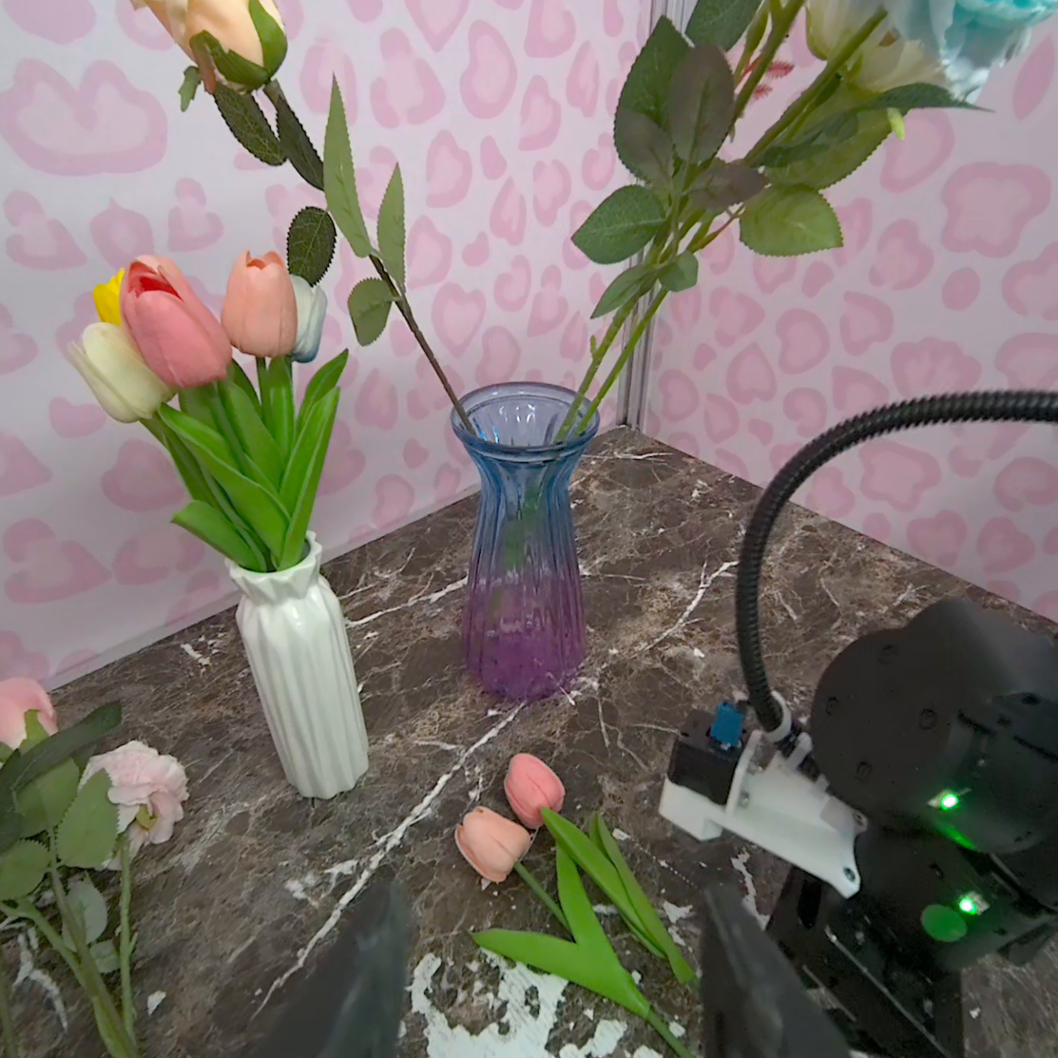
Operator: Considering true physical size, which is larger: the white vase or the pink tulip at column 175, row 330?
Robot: white vase
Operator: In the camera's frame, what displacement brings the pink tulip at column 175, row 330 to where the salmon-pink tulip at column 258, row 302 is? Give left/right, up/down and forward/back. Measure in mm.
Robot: right: 12; up: 26; forward: 43
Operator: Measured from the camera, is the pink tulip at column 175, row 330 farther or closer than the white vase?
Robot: closer
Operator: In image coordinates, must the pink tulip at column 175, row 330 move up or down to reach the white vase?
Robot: down
